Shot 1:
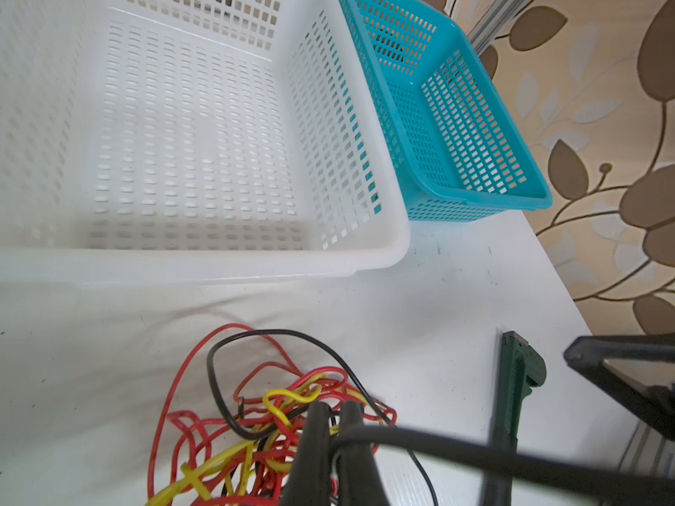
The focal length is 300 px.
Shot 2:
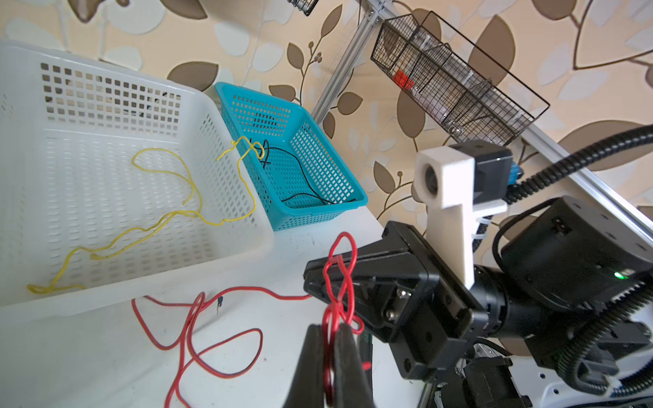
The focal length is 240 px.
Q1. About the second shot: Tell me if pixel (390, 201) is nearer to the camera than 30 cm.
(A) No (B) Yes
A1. (A) No

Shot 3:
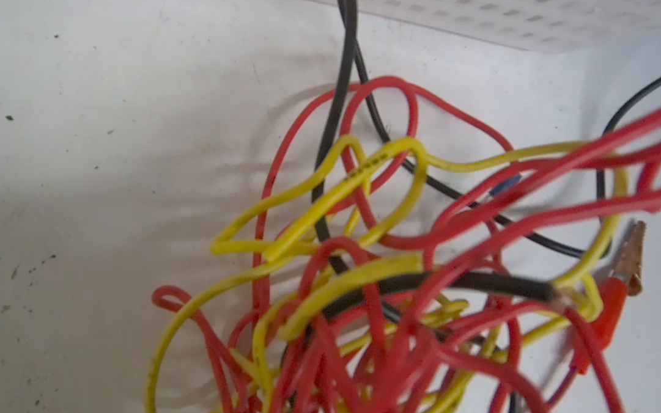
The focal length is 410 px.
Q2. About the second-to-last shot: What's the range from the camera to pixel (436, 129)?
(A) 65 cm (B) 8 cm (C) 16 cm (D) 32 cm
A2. (A) 65 cm

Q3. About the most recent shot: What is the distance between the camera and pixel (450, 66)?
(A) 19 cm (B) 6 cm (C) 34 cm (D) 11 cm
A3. (A) 19 cm

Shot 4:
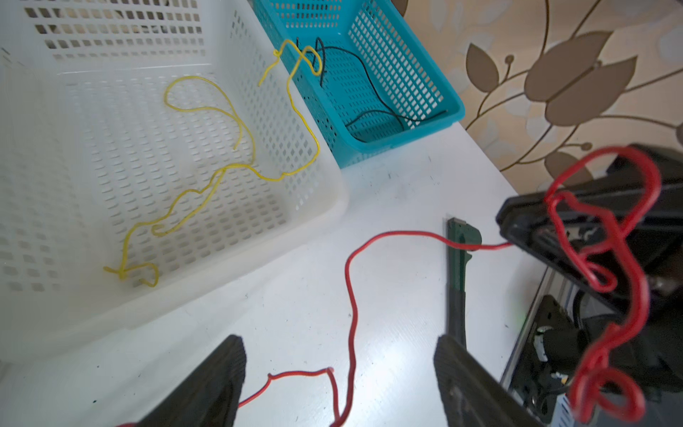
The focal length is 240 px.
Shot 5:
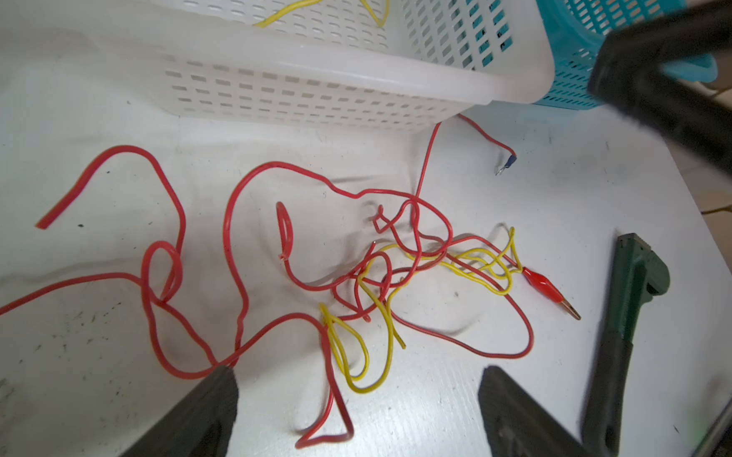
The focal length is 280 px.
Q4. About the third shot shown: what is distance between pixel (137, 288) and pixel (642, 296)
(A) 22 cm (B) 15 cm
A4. (A) 22 cm

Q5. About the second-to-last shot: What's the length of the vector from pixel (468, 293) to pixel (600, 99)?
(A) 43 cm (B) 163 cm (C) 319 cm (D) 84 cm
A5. (A) 43 cm

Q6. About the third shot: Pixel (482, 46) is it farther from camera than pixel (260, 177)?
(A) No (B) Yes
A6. (B) Yes

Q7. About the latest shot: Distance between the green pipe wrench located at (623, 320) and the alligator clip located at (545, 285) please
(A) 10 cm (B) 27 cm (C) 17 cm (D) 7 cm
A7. (A) 10 cm

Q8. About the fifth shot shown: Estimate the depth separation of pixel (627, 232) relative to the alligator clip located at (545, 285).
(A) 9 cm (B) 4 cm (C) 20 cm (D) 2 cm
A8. (A) 9 cm

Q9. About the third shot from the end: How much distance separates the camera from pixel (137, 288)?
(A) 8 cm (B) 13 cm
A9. (B) 13 cm

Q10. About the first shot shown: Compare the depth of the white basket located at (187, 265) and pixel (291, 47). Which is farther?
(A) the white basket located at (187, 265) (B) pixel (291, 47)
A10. (B) pixel (291, 47)

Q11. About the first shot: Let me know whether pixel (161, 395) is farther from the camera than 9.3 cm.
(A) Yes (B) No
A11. (A) Yes

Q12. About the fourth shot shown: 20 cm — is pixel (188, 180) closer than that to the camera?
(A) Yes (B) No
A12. (B) No

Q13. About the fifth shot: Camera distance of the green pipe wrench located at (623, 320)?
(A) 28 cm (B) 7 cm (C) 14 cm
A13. (A) 28 cm

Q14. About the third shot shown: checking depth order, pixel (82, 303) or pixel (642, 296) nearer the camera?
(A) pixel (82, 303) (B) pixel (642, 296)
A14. (A) pixel (82, 303)

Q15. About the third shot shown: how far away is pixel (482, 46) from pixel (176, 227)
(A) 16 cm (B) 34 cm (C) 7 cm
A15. (A) 16 cm

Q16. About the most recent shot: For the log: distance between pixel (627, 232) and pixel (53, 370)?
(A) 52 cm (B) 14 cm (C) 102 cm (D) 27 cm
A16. (A) 52 cm

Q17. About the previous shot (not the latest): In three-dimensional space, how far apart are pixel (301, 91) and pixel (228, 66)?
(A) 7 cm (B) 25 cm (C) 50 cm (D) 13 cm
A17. (D) 13 cm

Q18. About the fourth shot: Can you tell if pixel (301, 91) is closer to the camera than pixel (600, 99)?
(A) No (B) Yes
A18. (B) Yes

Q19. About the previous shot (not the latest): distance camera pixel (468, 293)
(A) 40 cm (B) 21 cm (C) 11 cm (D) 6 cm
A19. (A) 40 cm

